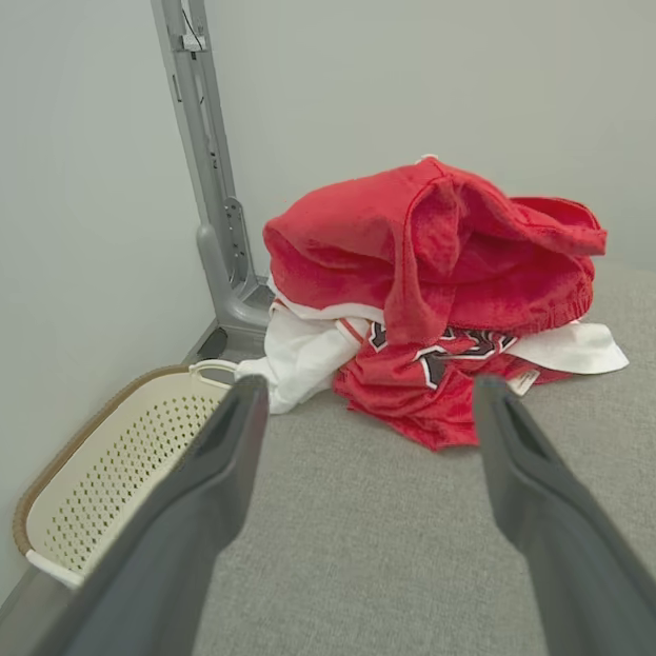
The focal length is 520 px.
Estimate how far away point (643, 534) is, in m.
0.274
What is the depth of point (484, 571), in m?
0.267
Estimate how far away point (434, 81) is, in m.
0.708
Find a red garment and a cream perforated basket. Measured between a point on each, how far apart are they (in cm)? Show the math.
Red garment: at (408, 240), depth ≈ 25.9 cm
Cream perforated basket: at (88, 491), depth ≈ 61.7 cm
Gap in the image plane ≈ 41.0 cm
Depth gap = 61.7 − 25.9 = 35.8 cm
Straight-line distance = √(gap in the image plane² + depth gap²) = √(41.0² + 35.8²) = 54.4 cm
